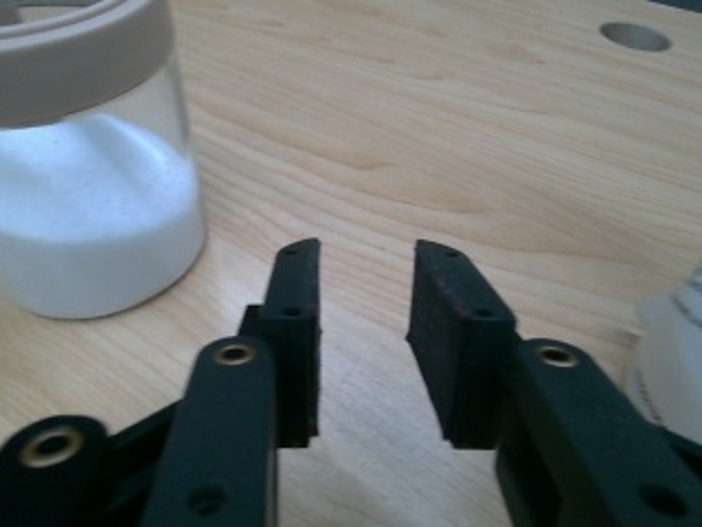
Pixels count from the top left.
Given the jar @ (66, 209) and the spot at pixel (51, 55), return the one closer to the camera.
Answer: The spot at pixel (51, 55).
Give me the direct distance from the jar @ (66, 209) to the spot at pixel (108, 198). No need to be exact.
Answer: 0.01 m.
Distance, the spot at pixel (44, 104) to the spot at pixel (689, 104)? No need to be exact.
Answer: 0.34 m.
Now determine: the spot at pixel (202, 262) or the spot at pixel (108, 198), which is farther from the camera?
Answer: The spot at pixel (202, 262).
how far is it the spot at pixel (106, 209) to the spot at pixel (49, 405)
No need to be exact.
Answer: 0.06 m.
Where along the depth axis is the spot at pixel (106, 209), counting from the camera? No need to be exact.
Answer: 0.13 m.
